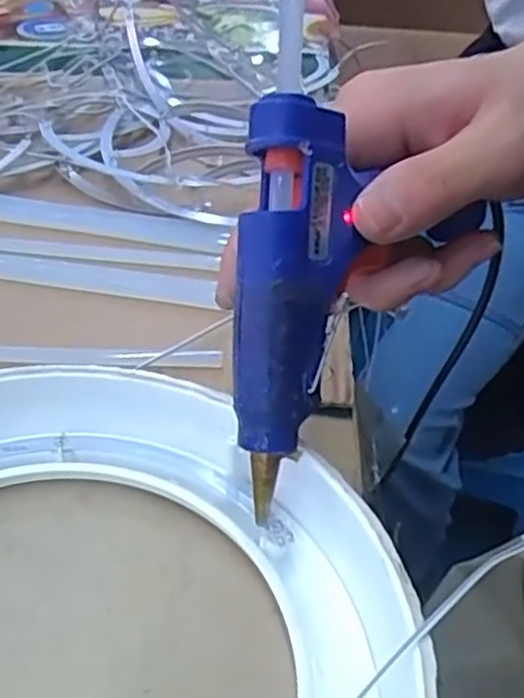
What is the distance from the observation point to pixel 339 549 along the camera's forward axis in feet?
0.787

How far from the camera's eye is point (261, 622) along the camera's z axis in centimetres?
22.9

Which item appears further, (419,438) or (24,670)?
(419,438)

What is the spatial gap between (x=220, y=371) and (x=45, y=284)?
0.110 m

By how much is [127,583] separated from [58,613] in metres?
0.025

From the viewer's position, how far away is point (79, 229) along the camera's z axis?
1.321ft

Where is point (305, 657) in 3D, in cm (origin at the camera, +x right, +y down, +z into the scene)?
(1.3, 9.6, 21.8)

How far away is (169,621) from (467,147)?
0.177 metres

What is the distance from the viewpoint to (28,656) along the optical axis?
0.214 m

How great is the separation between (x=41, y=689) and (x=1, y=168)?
0.319 meters

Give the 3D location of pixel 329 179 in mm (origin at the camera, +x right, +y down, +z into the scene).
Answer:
(19, -50, 231)

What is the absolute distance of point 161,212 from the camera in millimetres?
408

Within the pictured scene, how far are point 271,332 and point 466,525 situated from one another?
3.130 feet

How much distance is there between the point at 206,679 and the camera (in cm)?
21.5

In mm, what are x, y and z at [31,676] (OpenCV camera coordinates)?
(-71, 101, 209)

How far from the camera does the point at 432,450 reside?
72.5 cm

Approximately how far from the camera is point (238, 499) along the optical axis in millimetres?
254

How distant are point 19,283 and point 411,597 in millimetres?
250

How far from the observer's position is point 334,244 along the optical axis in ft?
0.768

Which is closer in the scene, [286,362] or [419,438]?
[286,362]
